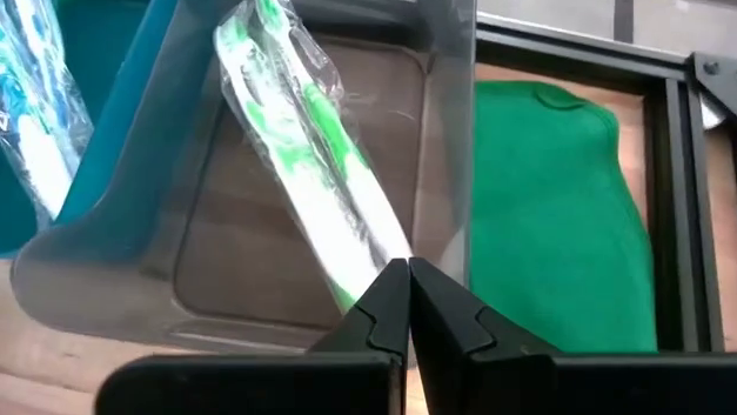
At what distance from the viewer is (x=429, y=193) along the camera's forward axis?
0.21 m

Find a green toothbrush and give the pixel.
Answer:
(306,147)

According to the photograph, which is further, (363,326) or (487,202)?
(487,202)

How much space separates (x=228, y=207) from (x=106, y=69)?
11.8 centimetres

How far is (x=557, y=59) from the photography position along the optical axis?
0.737 ft

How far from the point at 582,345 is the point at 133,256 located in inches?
8.51

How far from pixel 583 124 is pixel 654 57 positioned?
6.0 cm

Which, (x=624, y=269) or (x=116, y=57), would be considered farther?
(x=116, y=57)

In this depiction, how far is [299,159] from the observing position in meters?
0.17

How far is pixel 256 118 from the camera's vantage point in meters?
0.17

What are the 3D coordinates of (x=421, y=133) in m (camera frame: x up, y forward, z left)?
(0.043, 0.221, -0.031)

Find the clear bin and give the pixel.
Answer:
[194,248]

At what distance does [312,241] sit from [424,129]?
10.3cm

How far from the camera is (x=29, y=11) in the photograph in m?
0.19

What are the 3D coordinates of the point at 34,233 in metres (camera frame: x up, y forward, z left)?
(-0.013, 0.195, 0.170)

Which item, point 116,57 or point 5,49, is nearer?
point 5,49

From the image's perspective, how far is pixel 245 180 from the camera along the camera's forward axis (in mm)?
208

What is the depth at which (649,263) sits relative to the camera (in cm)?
19.4

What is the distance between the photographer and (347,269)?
15.5 cm
